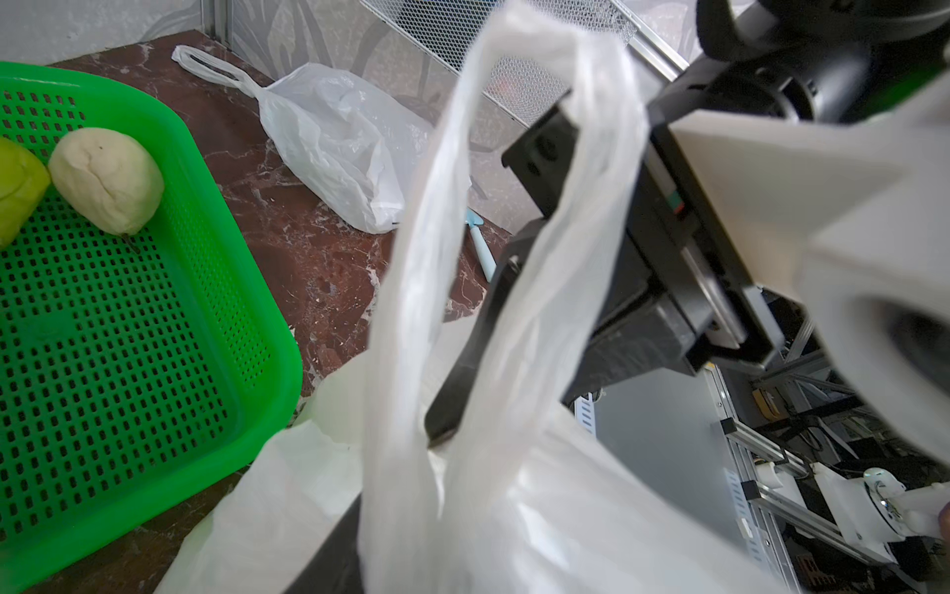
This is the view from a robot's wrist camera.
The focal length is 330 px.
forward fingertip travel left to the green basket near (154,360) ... 18 centimeters.
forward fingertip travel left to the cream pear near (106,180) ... 25 centimeters.
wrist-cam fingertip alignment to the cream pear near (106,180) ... Left: 34 centimeters, up: 4 centimeters.
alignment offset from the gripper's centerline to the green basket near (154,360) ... Left: 29 centimeters, down: 10 centimeters.
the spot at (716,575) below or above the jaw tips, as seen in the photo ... Below.
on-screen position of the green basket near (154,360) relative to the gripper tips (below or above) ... Above.
